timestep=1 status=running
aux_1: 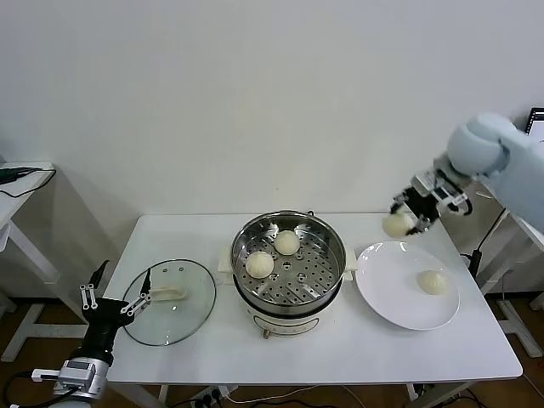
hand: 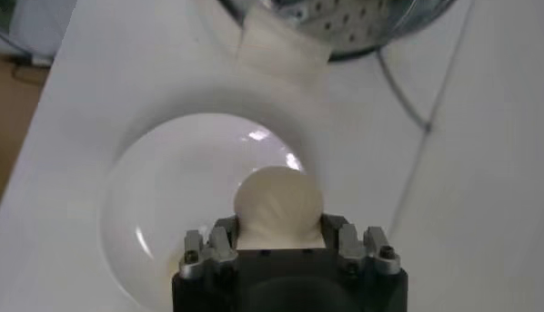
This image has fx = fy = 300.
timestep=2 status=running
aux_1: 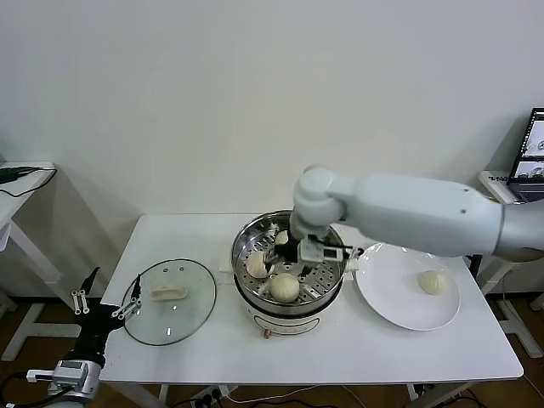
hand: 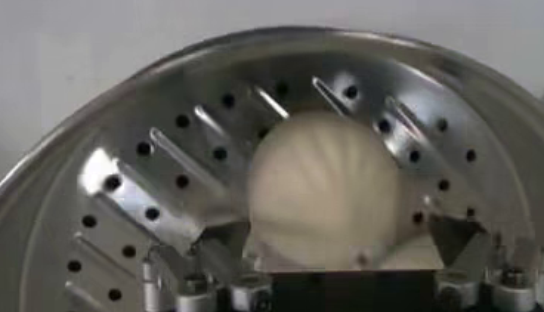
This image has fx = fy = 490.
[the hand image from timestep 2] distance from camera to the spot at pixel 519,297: 145 mm
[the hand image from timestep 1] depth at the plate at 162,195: 444 mm
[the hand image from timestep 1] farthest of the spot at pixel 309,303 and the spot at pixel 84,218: the spot at pixel 84,218
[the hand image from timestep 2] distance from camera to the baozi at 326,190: 240 mm
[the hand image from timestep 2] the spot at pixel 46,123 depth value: 392 mm
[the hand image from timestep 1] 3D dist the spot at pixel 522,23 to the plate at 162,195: 629 mm
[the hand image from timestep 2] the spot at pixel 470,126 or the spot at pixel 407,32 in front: the spot at pixel 470,126
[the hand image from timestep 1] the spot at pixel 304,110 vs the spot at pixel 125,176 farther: the spot at pixel 304,110
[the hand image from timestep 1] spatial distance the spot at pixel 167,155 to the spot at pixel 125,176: 64 mm
